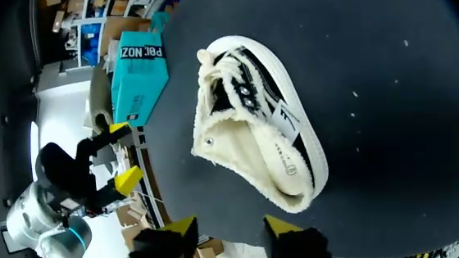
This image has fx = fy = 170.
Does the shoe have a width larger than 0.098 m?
yes
